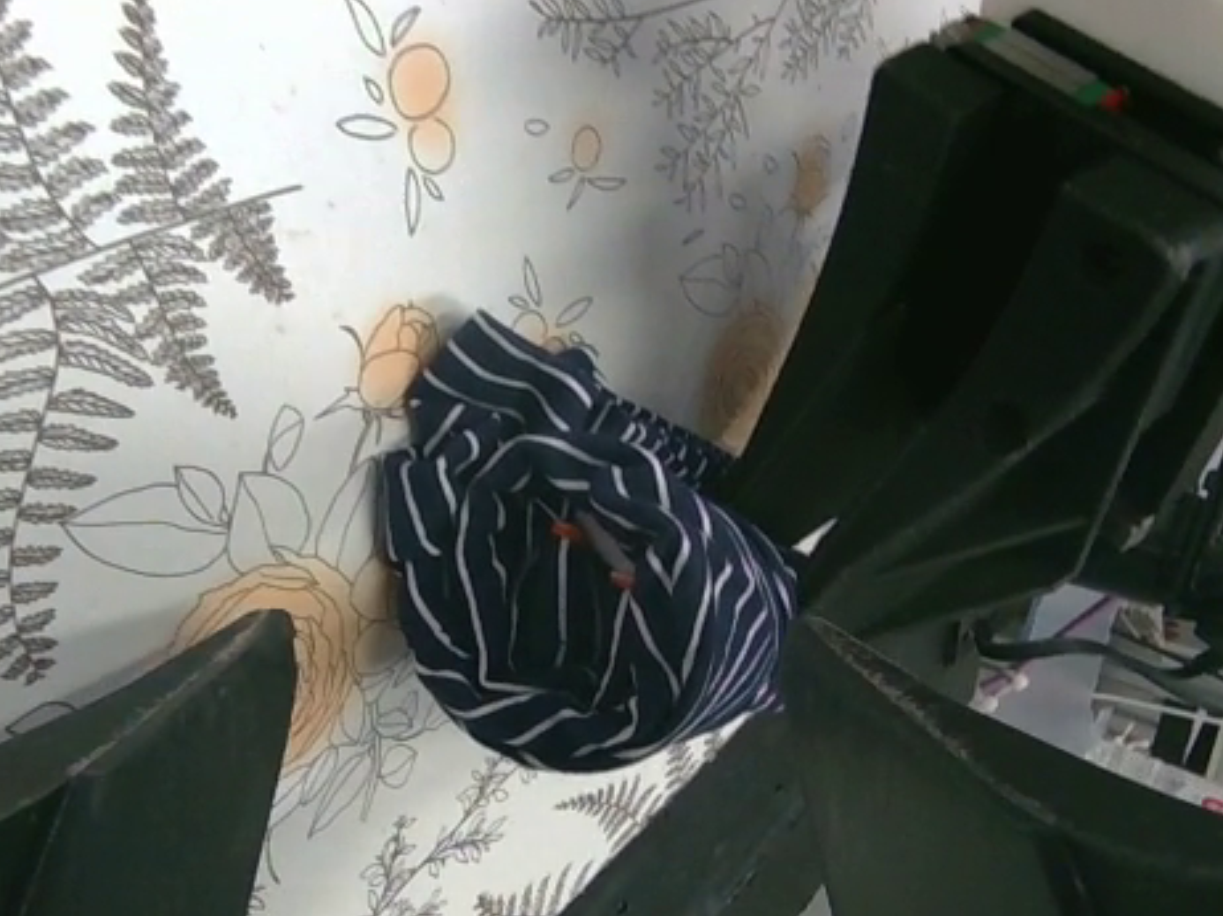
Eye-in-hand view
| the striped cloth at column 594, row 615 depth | 18.0 cm |
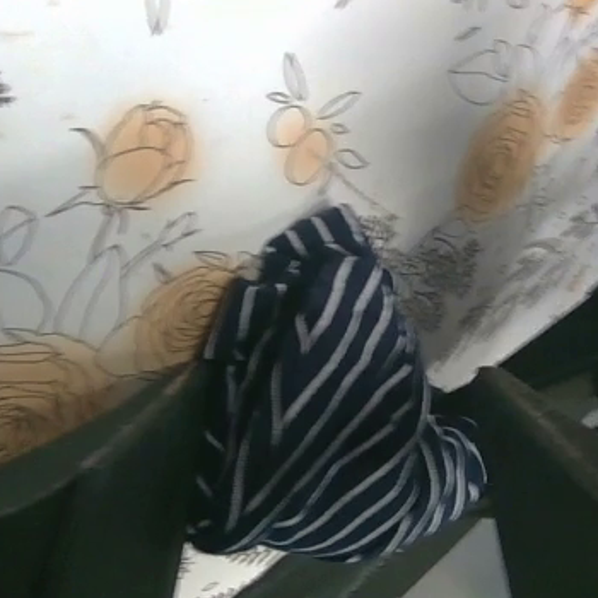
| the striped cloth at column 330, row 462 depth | 13.9 cm |
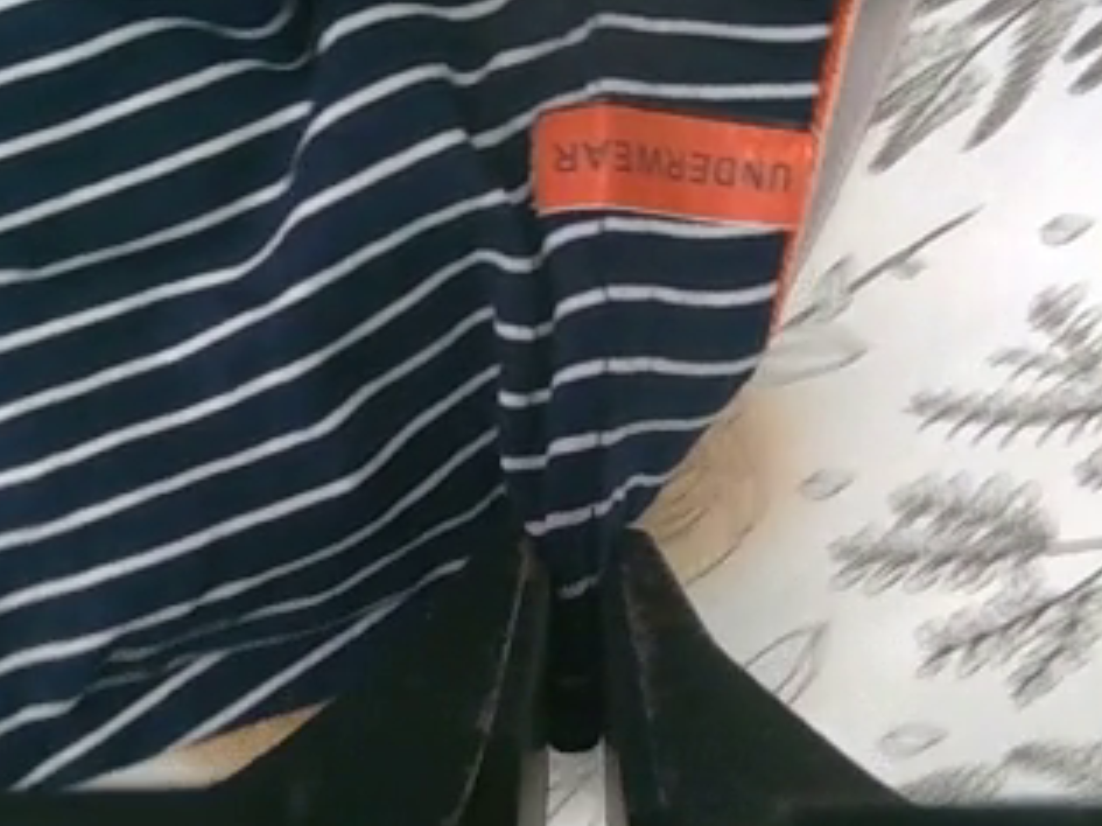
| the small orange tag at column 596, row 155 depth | 13.1 cm |
